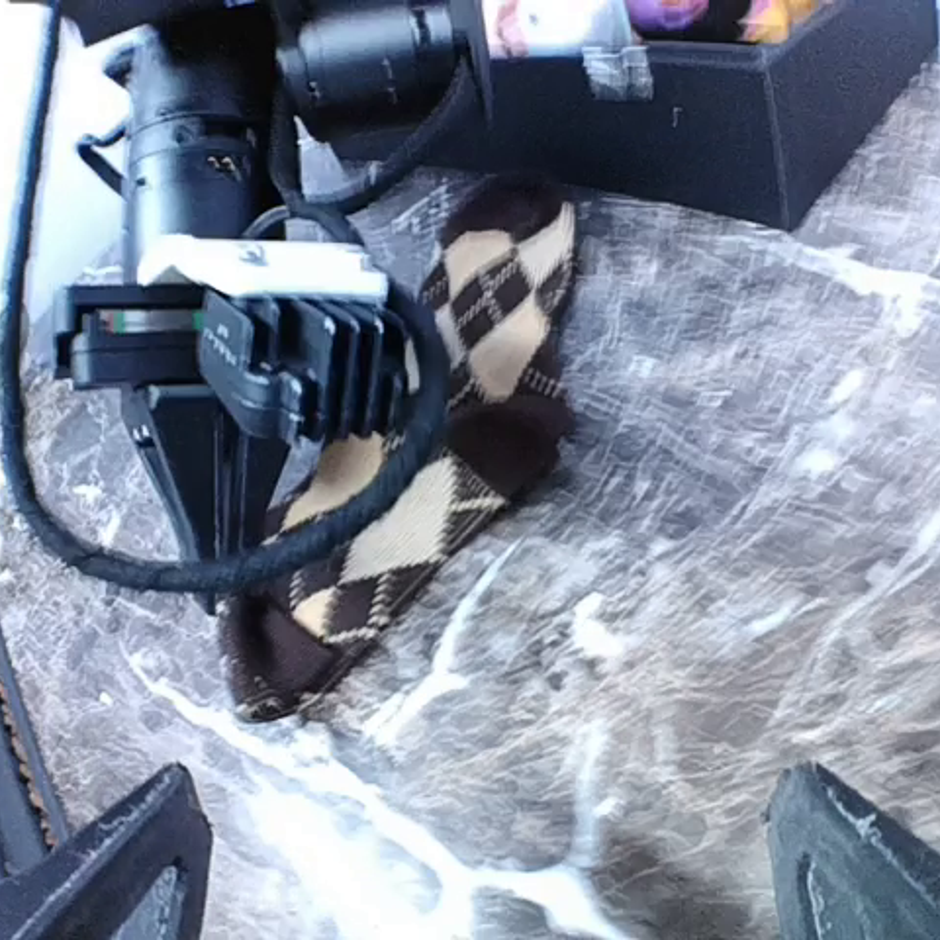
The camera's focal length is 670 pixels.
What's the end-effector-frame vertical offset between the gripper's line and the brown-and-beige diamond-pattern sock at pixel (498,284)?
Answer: 4.1 cm up
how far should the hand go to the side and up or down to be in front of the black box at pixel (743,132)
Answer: 9.1 cm to the right and 10.7 cm up
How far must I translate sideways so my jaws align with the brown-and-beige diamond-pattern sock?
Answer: 0.3 cm to the right
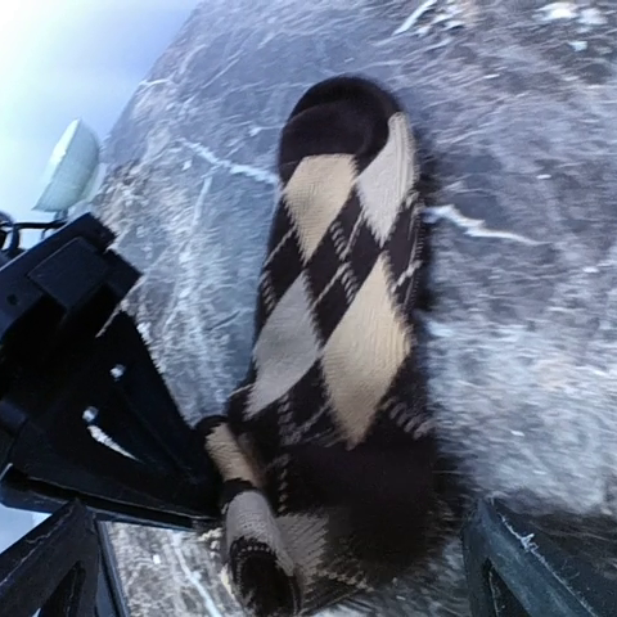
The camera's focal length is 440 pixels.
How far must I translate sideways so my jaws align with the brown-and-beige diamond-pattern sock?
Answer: 1.2 cm to the right
